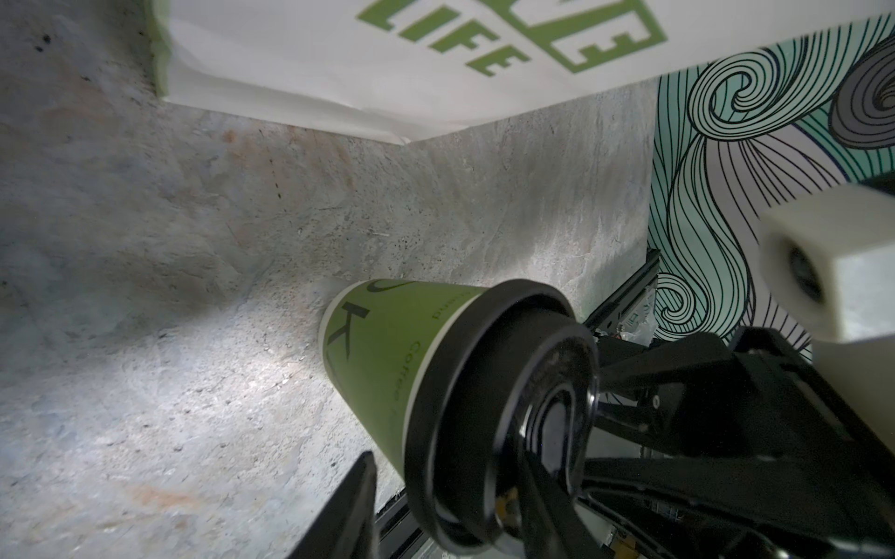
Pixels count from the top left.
What's the remaining forward stroke to the green cup @ x=387, y=323 (centimetres)? Answer in a sentence. The forward distance from the fingertips along the tool axis to the green cup @ x=387, y=323 is 4.1 centimeters.
Would you say the green cup @ x=387, y=323 is left or right of the gripper? Answer in a sentence. The side of the gripper that the green cup @ x=387, y=323 is on is the left.
